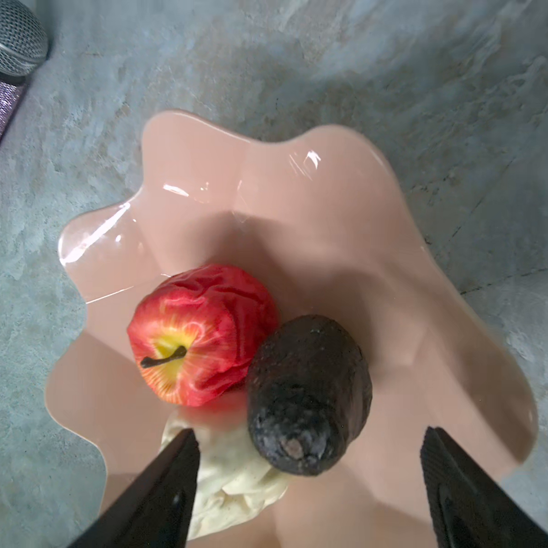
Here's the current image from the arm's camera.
Toward the red apple near x=201, y=324, how far does the dark avocado near x=310, y=389 need to go in each camera direction: left/right, up/down, forward/back? Measure in centimeters.
left by 4.9cm; up by 1.6cm; forward by 3.1cm
Seen in the photo, is the salmon-pink fruit bowl near x=295, y=210 positioned left or right of the red apple?
right
In the photo, compared with the salmon-pink fruit bowl near x=295, y=210, is the red apple down or up?
down
Is the dark avocado too wide to fit in the gripper, which opens to 3cm? Write 1 for yes and 0 for no.
1
